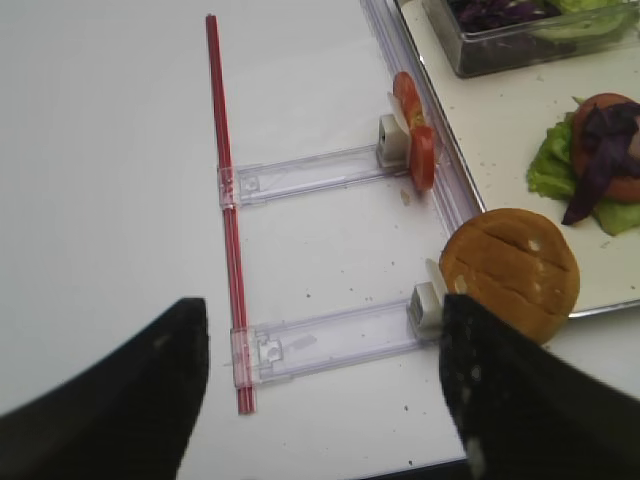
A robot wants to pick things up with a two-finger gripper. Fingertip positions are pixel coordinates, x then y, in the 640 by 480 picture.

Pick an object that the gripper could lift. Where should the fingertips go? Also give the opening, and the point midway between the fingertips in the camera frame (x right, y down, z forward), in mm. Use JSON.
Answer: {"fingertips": [[371, 150], [436, 134]], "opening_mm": 52, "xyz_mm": [63, -57, 373]}

